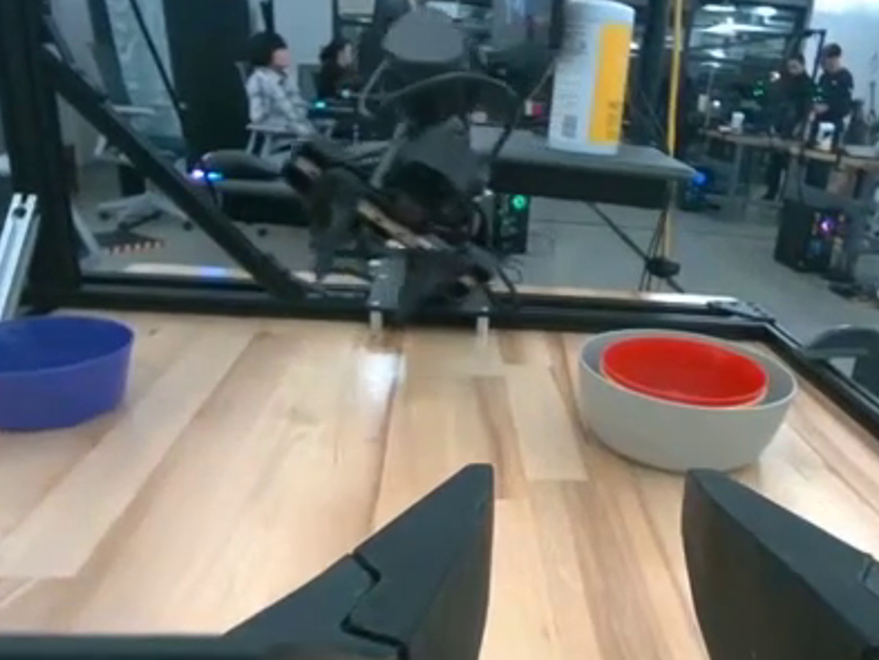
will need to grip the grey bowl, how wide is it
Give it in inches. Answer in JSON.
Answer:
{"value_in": 5.8}
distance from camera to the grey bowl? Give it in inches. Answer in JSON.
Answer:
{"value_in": 18.9}
